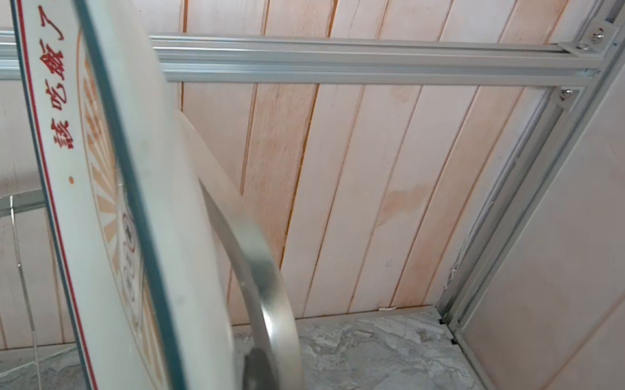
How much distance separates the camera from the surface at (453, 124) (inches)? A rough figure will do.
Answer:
approximately 21 inches
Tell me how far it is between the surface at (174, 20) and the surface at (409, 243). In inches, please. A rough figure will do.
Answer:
approximately 17 inches
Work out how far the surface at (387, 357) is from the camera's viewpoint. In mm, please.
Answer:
approximately 637 millimeters
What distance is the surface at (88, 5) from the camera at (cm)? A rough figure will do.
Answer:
approximately 6 centimeters
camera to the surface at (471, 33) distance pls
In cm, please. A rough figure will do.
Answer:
approximately 47 centimeters
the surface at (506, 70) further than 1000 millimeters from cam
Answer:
no
